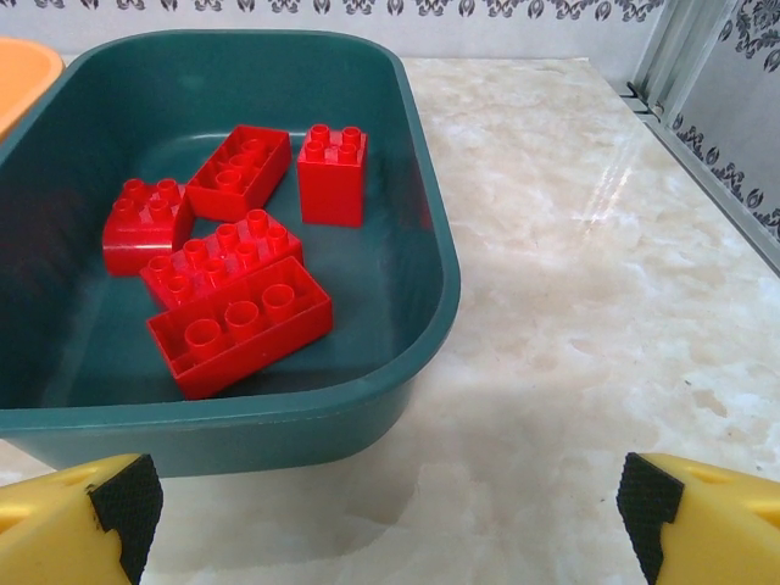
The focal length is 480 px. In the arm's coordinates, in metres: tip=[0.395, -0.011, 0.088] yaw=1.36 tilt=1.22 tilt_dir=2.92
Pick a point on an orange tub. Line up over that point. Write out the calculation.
Orange tub: pixel (31, 66)
Where the gripper would land: (384, 583)
Error right in the image ≈ -0.189 m
Error up in the image ≈ 0.223 m
Image right, in the arm's axes = (cos(yaw), sin(yaw)) = (cos(1.36), sin(1.36)) = (0.209, 0.978)
Image up, in the arm's axes = (-sin(yaw), cos(yaw)) = (-0.978, 0.209)
Move = error right × image right + error up × image up = -0.189 × (0.209, 0.978) + 0.223 × (-0.978, 0.209) = (-0.258, -0.138) m
Target = tip + move = (0.395, -0.011) + (-0.258, -0.138) = (0.137, -0.149) m
Length of the move = √((-0.258)² + (-0.138)²) = 0.293 m
Already lined up (within 0.02 m)? 0.293 ≥ 0.02, so no
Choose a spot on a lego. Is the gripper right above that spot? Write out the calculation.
Lego: pixel (228, 334)
Where the gripper would land: (384, 583)
Error right in the image ≈ -0.061 m
Error up in the image ≈ 0.078 m
Image right, in the arm's axes = (cos(yaw), sin(yaw)) = (cos(1.36), sin(1.36)) = (0.209, 0.978)
Image up, in the arm's axes = (-sin(yaw), cos(yaw)) = (-0.978, 0.209)
Move = error right × image right + error up × image up = -0.061 × (0.209, 0.978) + 0.078 × (-0.978, 0.209) = (-0.089, -0.043) m
Target = tip + move = (0.395, -0.011) + (-0.089, -0.043) = (0.306, -0.054) m
Length of the move = √((-0.089)² + (-0.043)²) = 0.099 m
Lined up (within 0.02 m)? 0.099 ≥ 0.02, so no
